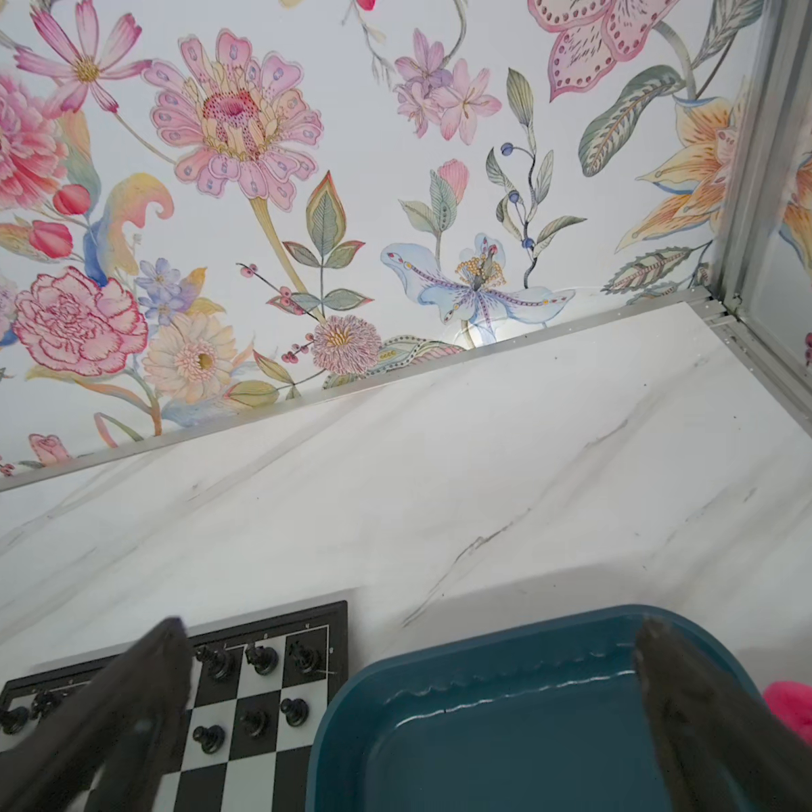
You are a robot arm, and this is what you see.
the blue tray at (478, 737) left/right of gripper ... Right
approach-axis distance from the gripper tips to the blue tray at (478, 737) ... 10.7 cm
